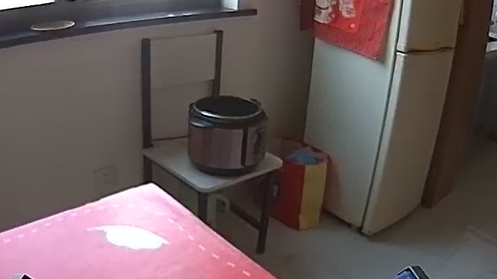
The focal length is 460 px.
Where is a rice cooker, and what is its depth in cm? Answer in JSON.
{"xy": [227, 127], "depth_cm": 149.4}
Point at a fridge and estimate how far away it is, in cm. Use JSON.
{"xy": [372, 114], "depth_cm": 180.3}
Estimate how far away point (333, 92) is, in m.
1.941
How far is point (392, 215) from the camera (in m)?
2.038
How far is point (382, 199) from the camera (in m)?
1.910
